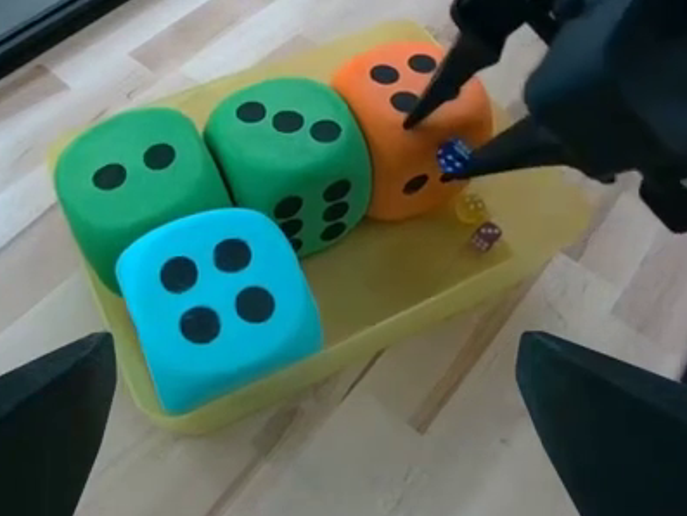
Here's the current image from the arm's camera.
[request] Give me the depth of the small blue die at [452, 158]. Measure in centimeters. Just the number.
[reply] 31.6
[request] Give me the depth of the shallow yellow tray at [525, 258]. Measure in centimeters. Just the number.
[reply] 37.0
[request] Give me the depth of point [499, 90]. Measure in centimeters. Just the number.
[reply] 44.8
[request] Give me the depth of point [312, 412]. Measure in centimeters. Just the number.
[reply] 30.6
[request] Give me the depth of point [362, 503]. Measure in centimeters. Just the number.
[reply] 28.6
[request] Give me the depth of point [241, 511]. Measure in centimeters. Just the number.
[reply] 27.6
